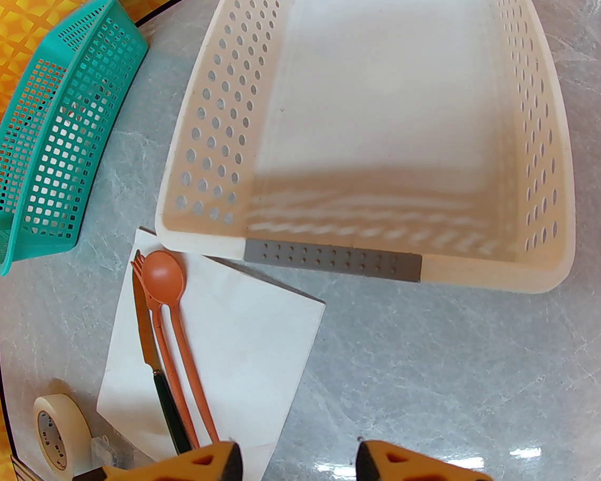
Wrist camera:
Could you figure out which of the surface at (152,336) and the surface at (75,257) is farther away?
Answer: the surface at (75,257)
When you look at this picture and think about how far things are from the camera, which would you say is nearer, the surface at (453,191) or the surface at (248,377)?
Answer: the surface at (453,191)
Checking: how far is the surface at (152,38) from my camera right now, in cm?
Answer: 37.8cm
The surface at (151,338) is how far from the camera, in cm?
Answer: 28.0cm
Give me the range from the camera to the surface at (323,141). Report lengths in cm.
Answer: 24.8cm
